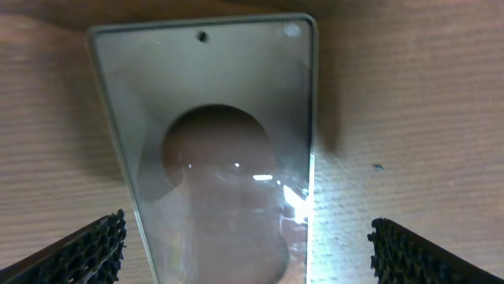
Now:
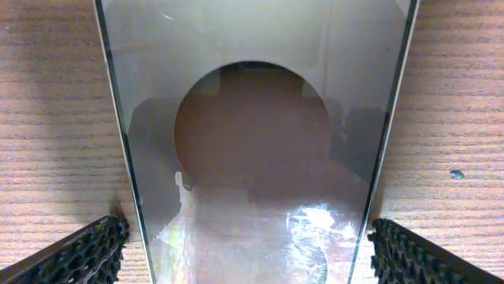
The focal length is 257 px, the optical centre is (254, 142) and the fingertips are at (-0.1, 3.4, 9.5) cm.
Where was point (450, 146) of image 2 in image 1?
[368, 147]
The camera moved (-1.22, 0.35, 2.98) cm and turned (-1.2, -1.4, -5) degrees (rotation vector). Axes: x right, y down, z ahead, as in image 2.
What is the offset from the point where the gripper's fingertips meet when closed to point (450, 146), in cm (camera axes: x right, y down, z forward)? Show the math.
Match in image 1: (368, 147)
Lens distortion: small
With the camera's turn undone = (368, 147) rotated by (1.2, 1.4, 5) degrees = (375, 152)
Disparity in x = 375 - 450 = -75 px
Pixels from centre = 375 - 254 = 121 px
Depth = (focal length × move right - pixels from centre × move ahead) / disparity = (257 × (-1.22) - 121 × 2.98) / (-75) = (-313.54 - 360.58) / (-75) = -674.12 / (-75) = 9.0 cm
Right of the camera = (x - centre x) × depth / focal length = (450 - 254) × 9.0 / 257 = 6.9 cm
Down from the camera = (y - centre y) × depth / focal length = (146 - 142) × 9.0 / 257 = 0.1 cm
From the fingertips = (right, down, depth) - fingertips = (6.9, 0.1, 9.0) - (-0.1, 3.4, 9.5) = (7.0, -3.3, -0.5) cm
Between the fingers? no
